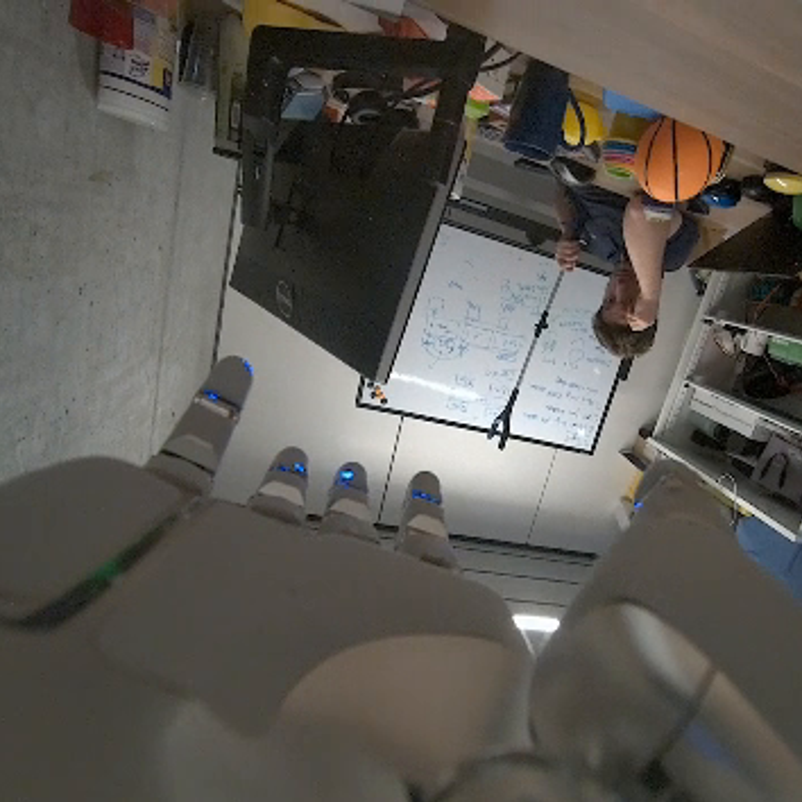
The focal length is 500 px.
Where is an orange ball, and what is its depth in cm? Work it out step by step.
Position in the image: (678, 157)
Edge pixels: (638, 147), (712, 180)
Apparent size = √((712 - 638)² + (180 - 147)²) = 81 px
Real size ≈ 10.9 cm
Depth = focal length × real size / apparent size = 500 × 10.9 / 81 = 67.3 cm
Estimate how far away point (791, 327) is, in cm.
218.3
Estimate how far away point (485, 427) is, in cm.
227.4
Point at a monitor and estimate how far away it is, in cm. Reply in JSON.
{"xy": [336, 216], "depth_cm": 87.7}
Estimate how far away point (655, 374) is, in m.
2.673
